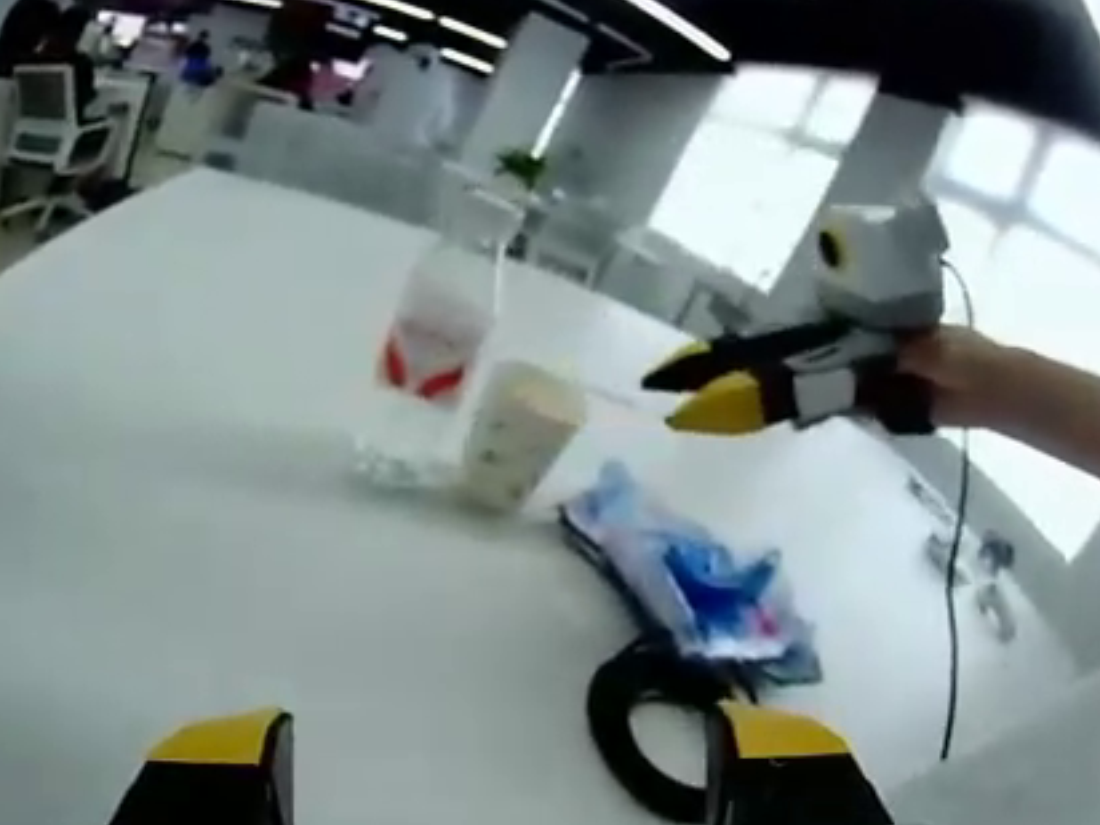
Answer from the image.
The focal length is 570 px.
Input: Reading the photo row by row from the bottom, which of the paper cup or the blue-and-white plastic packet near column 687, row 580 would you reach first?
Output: the blue-and-white plastic packet
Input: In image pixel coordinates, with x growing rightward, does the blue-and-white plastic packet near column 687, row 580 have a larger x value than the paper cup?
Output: yes
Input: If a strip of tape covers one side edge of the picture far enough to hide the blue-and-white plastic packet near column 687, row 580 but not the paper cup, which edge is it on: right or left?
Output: right
